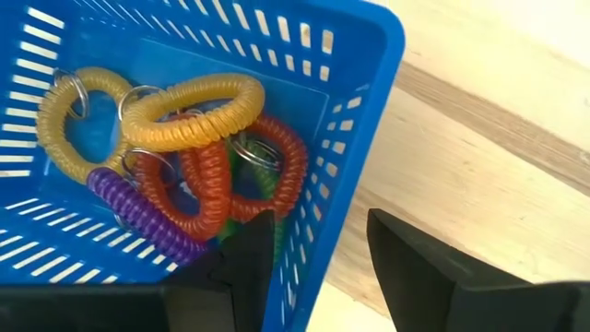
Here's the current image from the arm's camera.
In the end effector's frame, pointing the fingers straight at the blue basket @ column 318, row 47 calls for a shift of 0.3 cm to the left and 5.9 cm up.
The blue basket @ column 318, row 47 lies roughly 6.0 cm from the fingertips.
